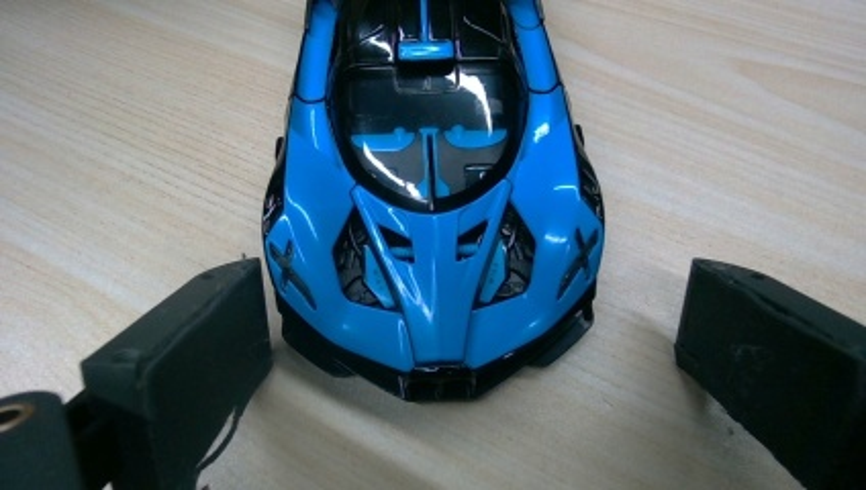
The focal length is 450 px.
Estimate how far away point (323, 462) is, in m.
0.09
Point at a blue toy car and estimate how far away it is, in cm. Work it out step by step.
Pixel: (434, 219)
Endpoints: (266, 200), (601, 200)
Apparent size = 601 − 266 = 335 px
Actual size ≈ 6.5 cm
Depth = focal length × actual size / apparent size = 450 × 6.5 / 335 = 8.7 cm
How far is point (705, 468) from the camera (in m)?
0.09
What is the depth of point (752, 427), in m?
0.07
